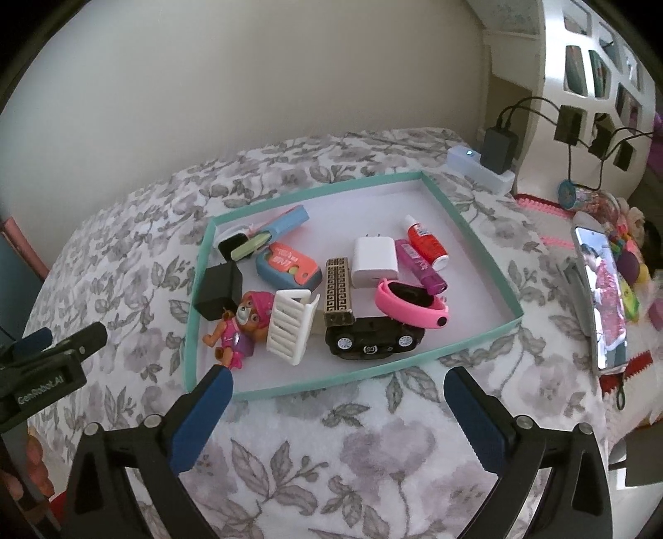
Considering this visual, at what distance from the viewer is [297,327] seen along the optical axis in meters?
0.177

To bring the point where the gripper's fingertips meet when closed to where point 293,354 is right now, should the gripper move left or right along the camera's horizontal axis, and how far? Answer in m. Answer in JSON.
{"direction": "left", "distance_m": 0.033}

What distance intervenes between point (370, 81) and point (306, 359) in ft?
1.855

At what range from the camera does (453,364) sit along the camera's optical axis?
19.1cm

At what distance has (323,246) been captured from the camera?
279 mm

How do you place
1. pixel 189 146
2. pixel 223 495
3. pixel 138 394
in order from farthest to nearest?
pixel 189 146
pixel 138 394
pixel 223 495

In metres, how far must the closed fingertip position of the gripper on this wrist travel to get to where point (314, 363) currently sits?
0.083

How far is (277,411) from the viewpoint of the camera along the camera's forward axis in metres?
0.188

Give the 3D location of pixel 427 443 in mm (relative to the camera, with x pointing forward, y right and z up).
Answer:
(158, 68, -113)

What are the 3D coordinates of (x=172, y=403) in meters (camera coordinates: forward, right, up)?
(0.196, -0.162, -0.110)

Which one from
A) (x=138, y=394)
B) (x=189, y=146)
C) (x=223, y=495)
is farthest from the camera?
(x=189, y=146)

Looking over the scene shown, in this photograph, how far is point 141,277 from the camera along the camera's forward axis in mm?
309

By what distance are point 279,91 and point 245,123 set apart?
11.4 cm

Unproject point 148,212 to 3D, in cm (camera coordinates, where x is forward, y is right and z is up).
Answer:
(43.2, -41.5, 17.7)

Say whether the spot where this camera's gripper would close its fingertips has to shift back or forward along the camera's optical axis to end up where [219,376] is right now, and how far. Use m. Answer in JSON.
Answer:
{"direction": "back", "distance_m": 0.038}

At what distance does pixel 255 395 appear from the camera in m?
0.178

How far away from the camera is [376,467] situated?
153mm

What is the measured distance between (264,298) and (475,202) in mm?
300

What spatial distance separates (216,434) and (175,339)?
119 mm

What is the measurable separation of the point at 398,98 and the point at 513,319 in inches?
20.73

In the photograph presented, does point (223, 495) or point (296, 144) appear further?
point (296, 144)

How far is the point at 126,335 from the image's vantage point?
0.250 m

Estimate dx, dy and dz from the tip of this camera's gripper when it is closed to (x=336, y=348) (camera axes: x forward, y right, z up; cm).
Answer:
(5.4, -0.1, -0.4)

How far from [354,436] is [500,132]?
15.88 inches

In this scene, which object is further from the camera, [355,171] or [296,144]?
[296,144]

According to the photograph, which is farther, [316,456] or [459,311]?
[459,311]

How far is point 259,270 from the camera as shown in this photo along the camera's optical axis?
0.831 feet
